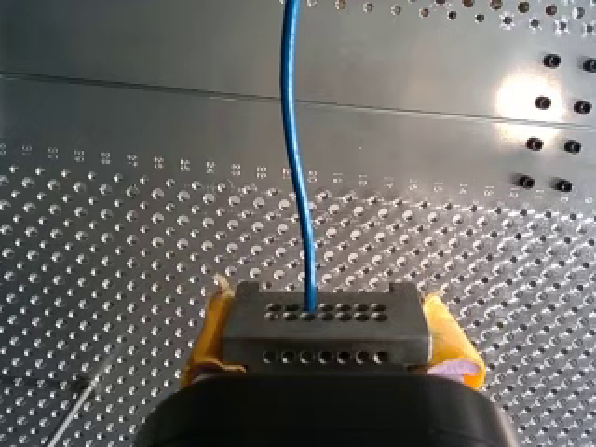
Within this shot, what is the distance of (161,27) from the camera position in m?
0.412

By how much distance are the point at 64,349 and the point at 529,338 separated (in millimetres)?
401

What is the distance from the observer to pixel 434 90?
418mm

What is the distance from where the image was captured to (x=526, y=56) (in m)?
0.410

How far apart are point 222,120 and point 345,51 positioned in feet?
0.343

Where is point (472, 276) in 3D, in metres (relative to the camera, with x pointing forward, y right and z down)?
(0.460, 0.144, 0.044)

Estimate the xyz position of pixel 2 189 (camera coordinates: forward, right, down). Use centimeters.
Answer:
(44.9, -23.0, -2.7)

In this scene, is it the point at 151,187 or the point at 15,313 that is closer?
the point at 151,187

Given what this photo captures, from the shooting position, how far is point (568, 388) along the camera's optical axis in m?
0.488

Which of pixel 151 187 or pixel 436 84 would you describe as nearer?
pixel 436 84

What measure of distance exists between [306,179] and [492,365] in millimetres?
234

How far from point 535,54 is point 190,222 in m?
0.290

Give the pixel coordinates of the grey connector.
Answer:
[328, 330]

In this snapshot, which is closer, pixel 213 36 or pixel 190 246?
pixel 213 36

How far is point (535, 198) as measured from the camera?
44.0 cm

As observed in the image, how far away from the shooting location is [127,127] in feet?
1.421

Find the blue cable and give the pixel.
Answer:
(295, 140)

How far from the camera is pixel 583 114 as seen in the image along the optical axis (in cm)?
42.0

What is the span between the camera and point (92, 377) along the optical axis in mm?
496
